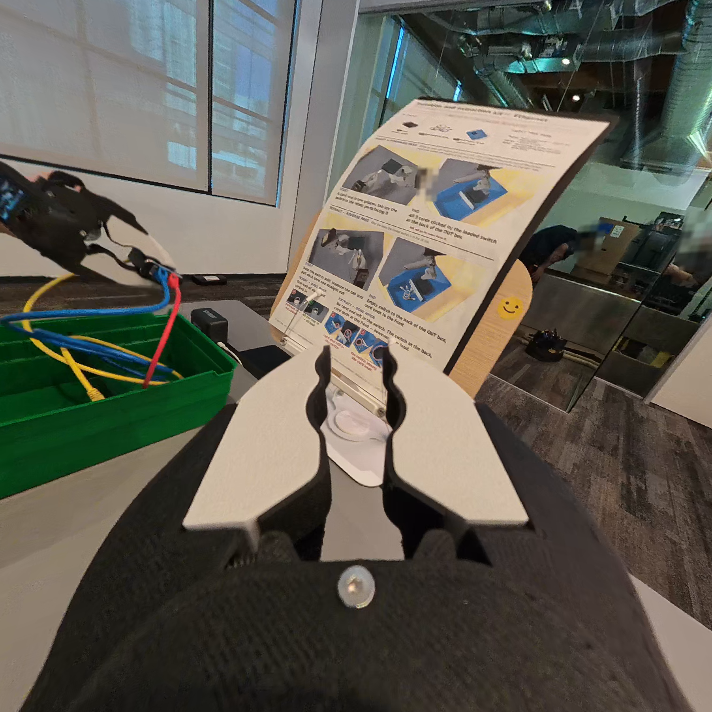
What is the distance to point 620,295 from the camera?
12.345ft

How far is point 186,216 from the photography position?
2.81 meters

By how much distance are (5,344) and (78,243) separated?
0.19 metres

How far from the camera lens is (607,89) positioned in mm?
4153

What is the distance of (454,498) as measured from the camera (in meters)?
0.07

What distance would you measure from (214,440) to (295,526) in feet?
0.10

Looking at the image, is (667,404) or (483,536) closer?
(483,536)

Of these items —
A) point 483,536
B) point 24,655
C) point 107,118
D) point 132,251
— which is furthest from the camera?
point 107,118

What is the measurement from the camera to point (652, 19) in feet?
9.02

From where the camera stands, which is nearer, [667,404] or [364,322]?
[364,322]

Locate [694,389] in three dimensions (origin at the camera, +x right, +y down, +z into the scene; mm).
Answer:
(3097, 315, 2847)

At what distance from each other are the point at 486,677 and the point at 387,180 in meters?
0.49

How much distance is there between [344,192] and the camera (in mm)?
475

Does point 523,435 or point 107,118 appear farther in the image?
point 107,118

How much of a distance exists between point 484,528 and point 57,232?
0.48 m

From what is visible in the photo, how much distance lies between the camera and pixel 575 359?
370.2cm

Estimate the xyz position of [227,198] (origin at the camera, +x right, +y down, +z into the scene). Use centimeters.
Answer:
(-118.2, -144.4, 300.9)

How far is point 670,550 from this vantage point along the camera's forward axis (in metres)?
1.42

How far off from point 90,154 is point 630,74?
5196 mm

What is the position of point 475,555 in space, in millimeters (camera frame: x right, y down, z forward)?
(23, 39, 60)

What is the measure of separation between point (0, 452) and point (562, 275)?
5078 mm

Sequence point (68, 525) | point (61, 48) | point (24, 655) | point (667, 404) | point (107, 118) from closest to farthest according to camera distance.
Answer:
point (24, 655)
point (68, 525)
point (61, 48)
point (107, 118)
point (667, 404)

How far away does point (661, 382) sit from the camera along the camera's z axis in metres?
2.93
